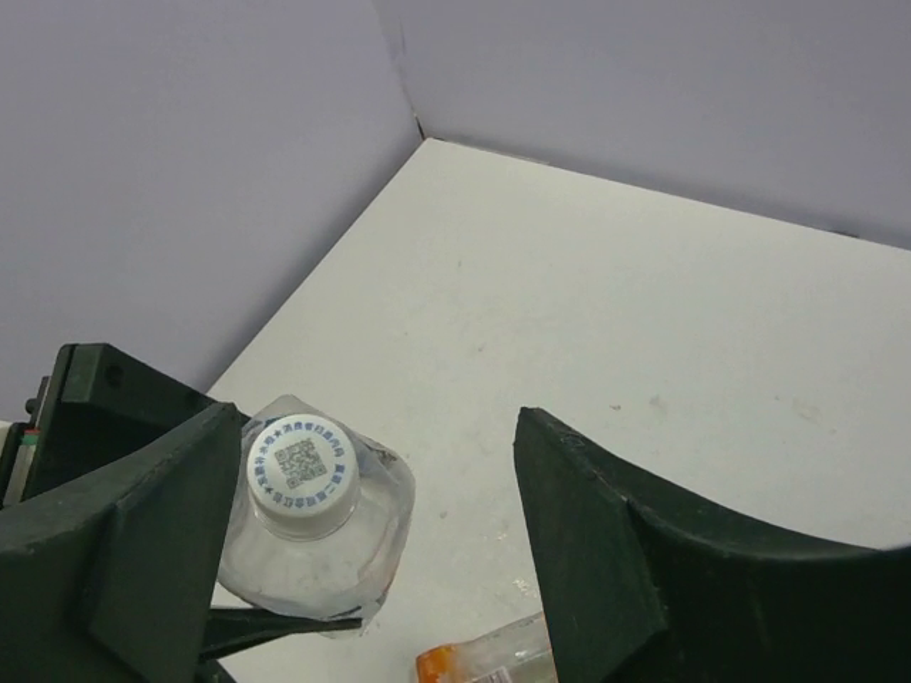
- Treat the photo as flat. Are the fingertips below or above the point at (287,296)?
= below
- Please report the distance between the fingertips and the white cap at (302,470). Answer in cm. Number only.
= 2.7
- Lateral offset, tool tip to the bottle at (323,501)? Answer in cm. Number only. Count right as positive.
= -1.4
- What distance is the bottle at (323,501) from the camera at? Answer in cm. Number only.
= 15.8
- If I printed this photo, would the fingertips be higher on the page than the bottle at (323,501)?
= yes
